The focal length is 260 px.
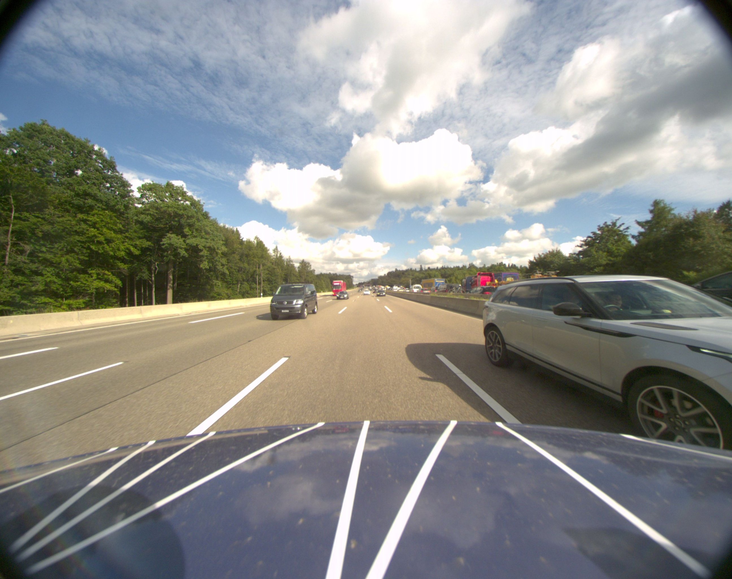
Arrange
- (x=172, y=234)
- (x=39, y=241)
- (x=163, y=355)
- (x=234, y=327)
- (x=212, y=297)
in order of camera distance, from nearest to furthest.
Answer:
1. (x=163, y=355)
2. (x=234, y=327)
3. (x=39, y=241)
4. (x=172, y=234)
5. (x=212, y=297)

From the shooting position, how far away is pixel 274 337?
9.49 meters

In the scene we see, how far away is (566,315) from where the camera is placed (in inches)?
175

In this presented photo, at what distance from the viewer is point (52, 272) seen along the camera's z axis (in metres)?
31.2

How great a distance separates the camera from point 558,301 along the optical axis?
5396mm

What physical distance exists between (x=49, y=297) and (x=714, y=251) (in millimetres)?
76144

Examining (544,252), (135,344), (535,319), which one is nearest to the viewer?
(535,319)

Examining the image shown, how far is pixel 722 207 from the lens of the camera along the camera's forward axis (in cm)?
3529

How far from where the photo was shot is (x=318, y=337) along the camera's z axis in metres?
9.08

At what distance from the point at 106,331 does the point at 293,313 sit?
8786 millimetres

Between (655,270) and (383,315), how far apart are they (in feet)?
122

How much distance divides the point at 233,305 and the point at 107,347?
1975 centimetres

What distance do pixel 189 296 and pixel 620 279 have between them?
7431 cm

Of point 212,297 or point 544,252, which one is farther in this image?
point 212,297

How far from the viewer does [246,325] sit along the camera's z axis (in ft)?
42.2

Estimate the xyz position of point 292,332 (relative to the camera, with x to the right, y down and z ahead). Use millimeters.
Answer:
(-3061, 1616, 10479)

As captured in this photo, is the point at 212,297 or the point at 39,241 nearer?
the point at 39,241

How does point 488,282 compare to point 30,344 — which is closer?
point 30,344

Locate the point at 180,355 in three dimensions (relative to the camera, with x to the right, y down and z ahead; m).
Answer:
(-5.16, 1.74, 7.08)

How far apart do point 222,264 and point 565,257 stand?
62.0 meters

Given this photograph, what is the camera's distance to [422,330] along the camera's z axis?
33.5 feet

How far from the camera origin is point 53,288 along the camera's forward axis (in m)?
32.5

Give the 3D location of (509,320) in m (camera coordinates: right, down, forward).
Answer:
(2.49, 0.48, 4.48)
